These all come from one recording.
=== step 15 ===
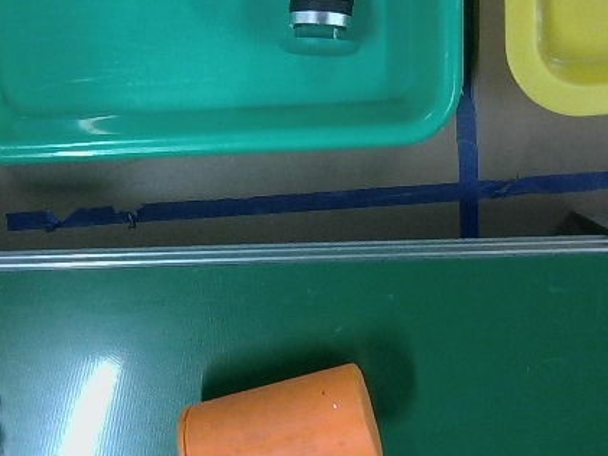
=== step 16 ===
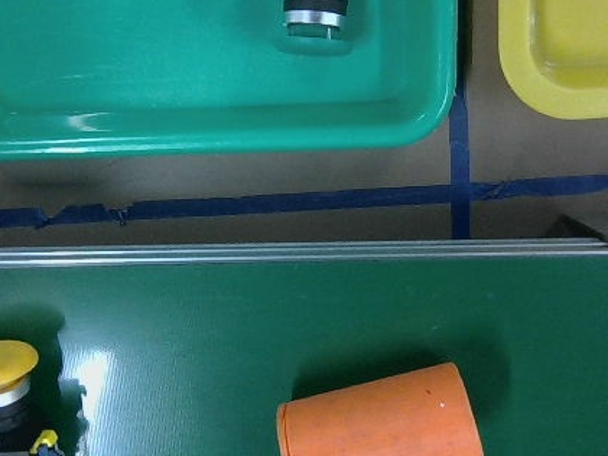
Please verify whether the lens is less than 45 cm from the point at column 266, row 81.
yes

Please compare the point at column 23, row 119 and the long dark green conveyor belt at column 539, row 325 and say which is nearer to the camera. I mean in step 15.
Of the point at column 23, row 119 and the long dark green conveyor belt at column 539, row 325, the camera is closer to the long dark green conveyor belt at column 539, row 325.

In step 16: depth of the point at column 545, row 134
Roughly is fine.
The depth at the point at column 545, row 134 is 34 cm.

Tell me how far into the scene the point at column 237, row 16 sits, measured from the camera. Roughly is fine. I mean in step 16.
The range from the camera to the point at column 237, row 16 is 33 cm.

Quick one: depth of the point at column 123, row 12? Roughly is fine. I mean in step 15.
The depth of the point at column 123, row 12 is 34 cm.

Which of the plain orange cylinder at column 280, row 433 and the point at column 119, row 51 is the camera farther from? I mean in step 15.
Of the plain orange cylinder at column 280, row 433 and the point at column 119, row 51, the more remote from the camera is the point at column 119, row 51.

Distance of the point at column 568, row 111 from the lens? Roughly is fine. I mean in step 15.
Relative to the camera, the point at column 568, row 111 sits at a depth of 31 cm.

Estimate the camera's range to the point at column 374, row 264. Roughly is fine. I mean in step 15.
The distance between the lens and the point at column 374, row 264 is 29 cm.

